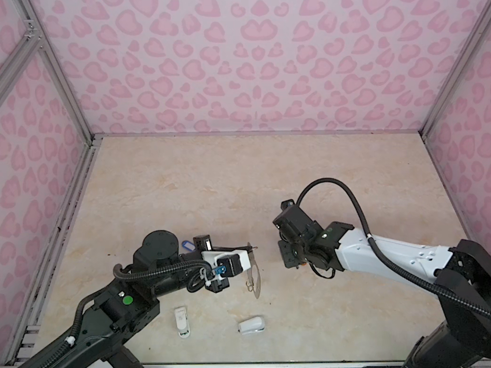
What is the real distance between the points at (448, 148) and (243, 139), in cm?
67.1
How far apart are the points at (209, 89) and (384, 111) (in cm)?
59.7
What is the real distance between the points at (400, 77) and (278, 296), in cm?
75.4
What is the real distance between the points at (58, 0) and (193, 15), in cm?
34.5
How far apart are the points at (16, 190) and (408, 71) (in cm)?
115.2
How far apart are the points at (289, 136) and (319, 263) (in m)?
0.640
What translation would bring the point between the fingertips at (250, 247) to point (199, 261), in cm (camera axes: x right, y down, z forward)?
-9.3, 0.7, -7.1
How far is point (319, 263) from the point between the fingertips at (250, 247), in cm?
13.6
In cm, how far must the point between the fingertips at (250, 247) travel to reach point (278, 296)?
25.7
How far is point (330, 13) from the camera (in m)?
0.941
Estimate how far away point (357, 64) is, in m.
1.059
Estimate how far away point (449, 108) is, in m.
1.130
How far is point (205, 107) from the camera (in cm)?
117.1
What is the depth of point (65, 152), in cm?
113.8
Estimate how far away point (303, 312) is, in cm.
85.5
